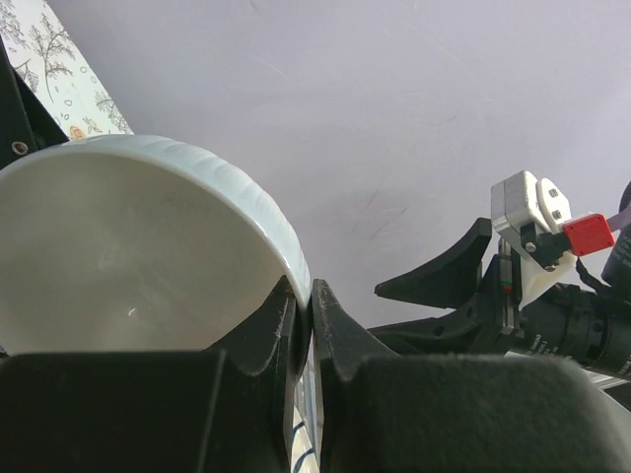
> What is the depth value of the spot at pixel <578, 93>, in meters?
The depth is 0.427 meters.
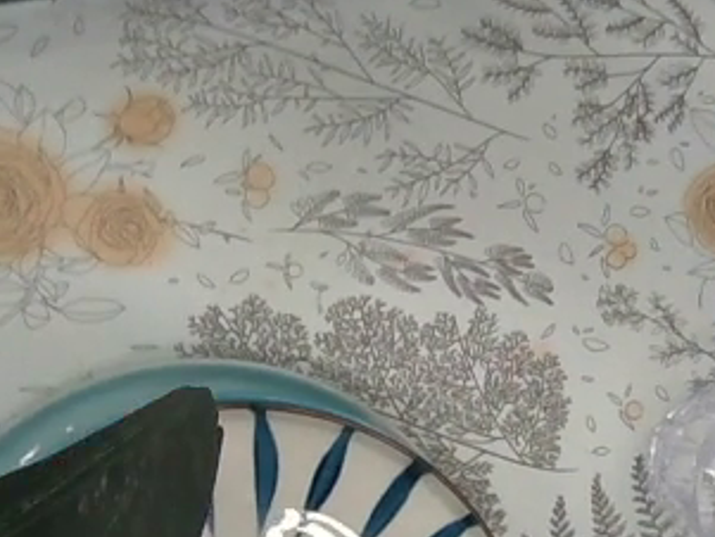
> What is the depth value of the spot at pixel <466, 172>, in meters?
The depth is 0.363 meters.
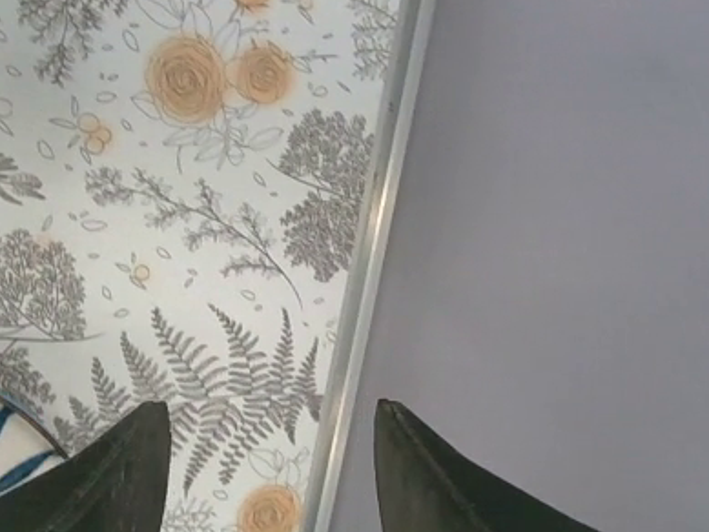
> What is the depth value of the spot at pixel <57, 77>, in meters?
The depth is 0.304 meters.
